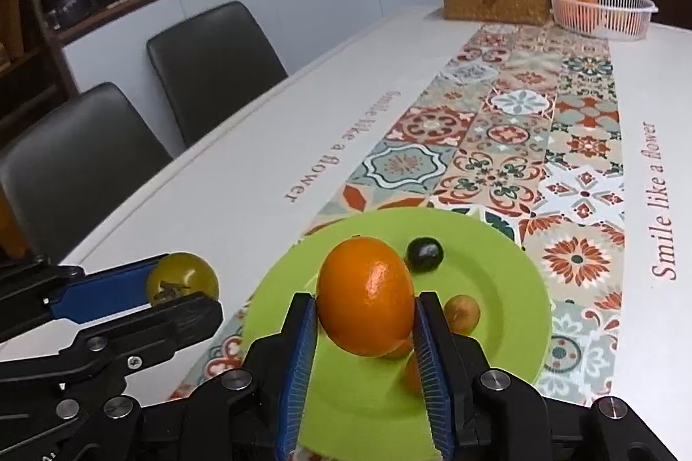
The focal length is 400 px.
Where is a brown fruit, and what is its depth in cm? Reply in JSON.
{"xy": [461, 309], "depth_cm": 25.2}
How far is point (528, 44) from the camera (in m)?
0.712
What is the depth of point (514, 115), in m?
0.497
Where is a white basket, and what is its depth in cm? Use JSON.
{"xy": [621, 15], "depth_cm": 67.3}
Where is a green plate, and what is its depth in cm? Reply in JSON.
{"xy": [360, 413], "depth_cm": 22.7}
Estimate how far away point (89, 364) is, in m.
0.085
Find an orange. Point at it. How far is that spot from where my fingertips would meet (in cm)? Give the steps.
Where the fingertips would meet: at (368, 305), depth ≈ 12.9 cm
Orange: at (363, 294), depth ≈ 11.0 cm
Ahead = object depth − fingertip depth = 11.0 − 12.9 = -1.9 cm
Right of the fingertips ≈ -0.1 cm
Down from the fingertips ≈ -0.9 cm
Straight-line distance = √(ahead² + right² + down²) = √((-1.9)² + (-0.1)² + (-0.9)²) = 2.1 cm
